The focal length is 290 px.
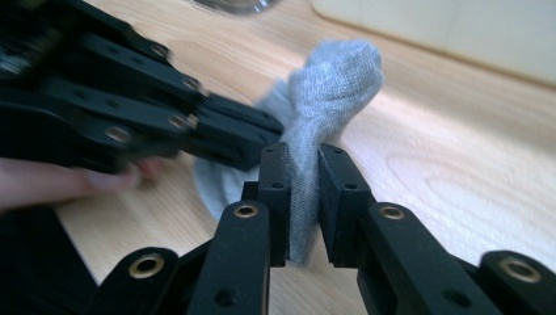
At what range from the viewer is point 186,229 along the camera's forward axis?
0.144m

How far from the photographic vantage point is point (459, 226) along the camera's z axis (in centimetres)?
12.0

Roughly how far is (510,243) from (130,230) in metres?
0.175

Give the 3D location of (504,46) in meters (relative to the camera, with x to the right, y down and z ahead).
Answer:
(0.116, -0.057, 0.145)

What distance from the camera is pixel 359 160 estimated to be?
0.480ft

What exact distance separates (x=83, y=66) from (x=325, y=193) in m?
0.111

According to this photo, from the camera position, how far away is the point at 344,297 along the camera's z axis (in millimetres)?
114

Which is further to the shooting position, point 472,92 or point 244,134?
point 472,92

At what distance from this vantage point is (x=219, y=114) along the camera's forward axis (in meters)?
0.112

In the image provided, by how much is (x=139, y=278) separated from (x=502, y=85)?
0.191 metres

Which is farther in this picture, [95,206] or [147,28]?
[147,28]

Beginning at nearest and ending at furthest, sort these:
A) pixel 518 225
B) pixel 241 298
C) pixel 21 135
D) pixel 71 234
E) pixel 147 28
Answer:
pixel 241 298, pixel 21 135, pixel 518 225, pixel 71 234, pixel 147 28

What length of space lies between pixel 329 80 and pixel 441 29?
0.113 metres

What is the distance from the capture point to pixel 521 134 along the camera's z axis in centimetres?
13.7

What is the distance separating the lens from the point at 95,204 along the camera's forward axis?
0.535ft

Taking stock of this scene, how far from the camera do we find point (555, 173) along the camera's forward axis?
125mm

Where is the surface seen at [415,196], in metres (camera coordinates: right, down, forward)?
(0.063, 0.018, 0.131)
